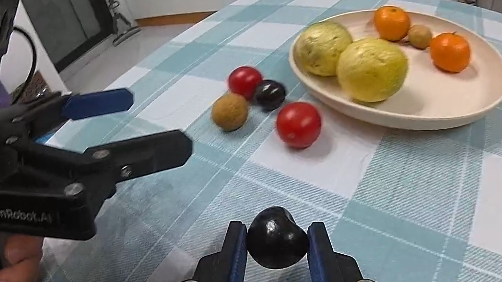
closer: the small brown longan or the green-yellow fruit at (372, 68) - The green-yellow fruit
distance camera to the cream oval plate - 21 centimeters
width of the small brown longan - 3 centimeters
